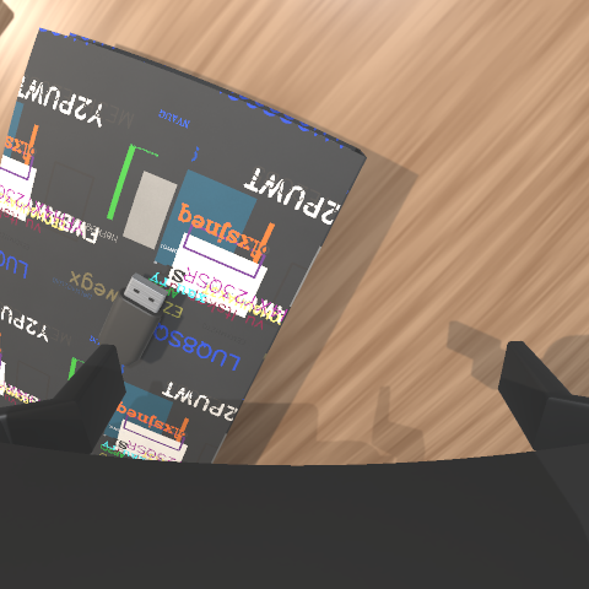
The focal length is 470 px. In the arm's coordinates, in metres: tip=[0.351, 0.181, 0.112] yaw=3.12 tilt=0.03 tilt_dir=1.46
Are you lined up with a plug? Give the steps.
Plug: pixel (133, 318)
Going straight down, the gripper lands at: (311, 244)
Error right in the picture ≈ -0.080 m
Error up in the picture ≈ -0.030 m
Picture right, in the arm's axes = (cos(yaw), sin(yaw)) = (cos(3.12), sin(3.12)) = (-1.000, 0.022)
Picture up, in the arm's axes = (-sin(yaw), cos(yaw)) = (-0.022, -1.000)
Move = error right · picture right + error up · picture up = -0.080 · (-1.000, 0.022) + (-0.030) · (-0.022, -1.000) = (0.081, 0.028) m
New position = tip + move = (0.351, 0.181) + (0.081, 0.028) = (0.432, 0.209) m
Distance to move = √(0.081² + 0.028²) = 0.086 m
Lined up (within 0.02 m)? 0.086 ≥ 0.02, so no
